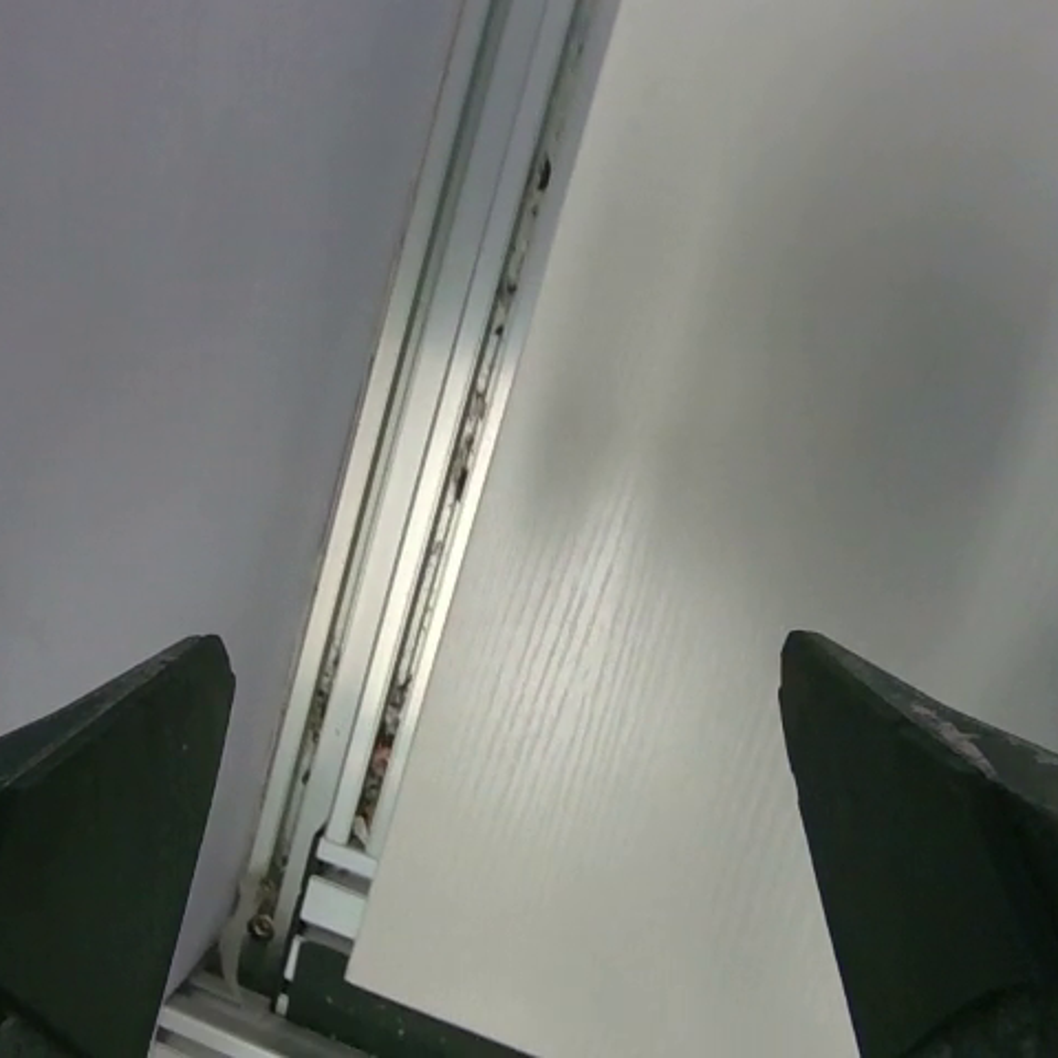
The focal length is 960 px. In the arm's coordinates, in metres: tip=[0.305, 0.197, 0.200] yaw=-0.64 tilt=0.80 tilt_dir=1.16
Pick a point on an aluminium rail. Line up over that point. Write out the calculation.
Aluminium rail: at (426, 508)
Going straight down, the gripper lands at: (628, 526)
Error right in the image ≈ -0.079 m
Error up in the image ≈ 0.004 m
Image right, in the arm's axes = (cos(yaw), sin(yaw)) = (cos(-0.64), sin(-0.64)) = (0.802, -0.597)
Image up, in the arm's axes = (-sin(yaw), cos(yaw)) = (0.597, 0.802)
Move = error right × image right + error up × image up = -0.079 × (0.802, -0.597) + 0.004 × (0.597, 0.802) = (-0.061, 0.050) m
Goal = tip + move = (0.305, 0.197) + (-0.061, 0.050) = (0.244, 0.247) m
Length of the move = √((-0.061)² + 0.050²) = 0.079 m
Lined up to begin with (within 0.02 m)? 0.079 ≥ 0.02, so no
